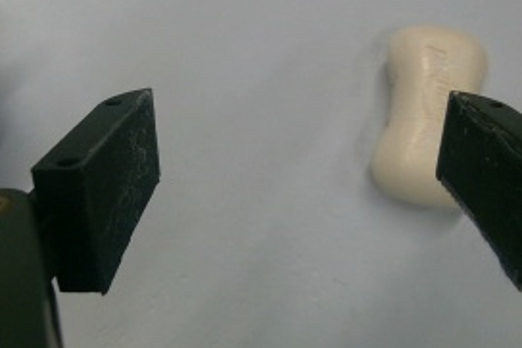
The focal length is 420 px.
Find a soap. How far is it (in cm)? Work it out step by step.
Pixel: (425, 112)
Endpoints: (416, 203), (441, 28)
Size in pixels = sqrt((441 - 416)^2 + (203 - 28)^2) = 177 px
Real size: about 8.8 cm
Depth = focal length * real size / size in pixels = 420 * 8.8 / 177 = 20.9 cm
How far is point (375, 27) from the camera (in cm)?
24.3
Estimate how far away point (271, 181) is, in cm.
21.5
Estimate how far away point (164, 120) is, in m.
0.227
